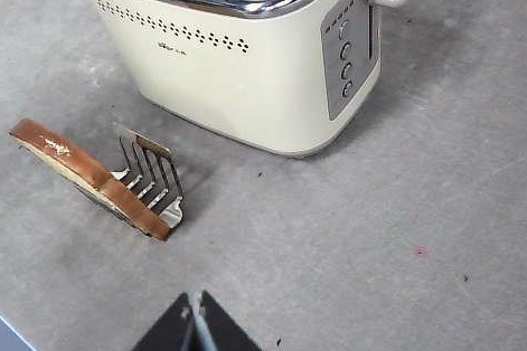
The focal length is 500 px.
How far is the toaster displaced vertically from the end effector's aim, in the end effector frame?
5.6 cm up
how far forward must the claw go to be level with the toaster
27.4 cm
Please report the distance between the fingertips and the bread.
27.7 cm
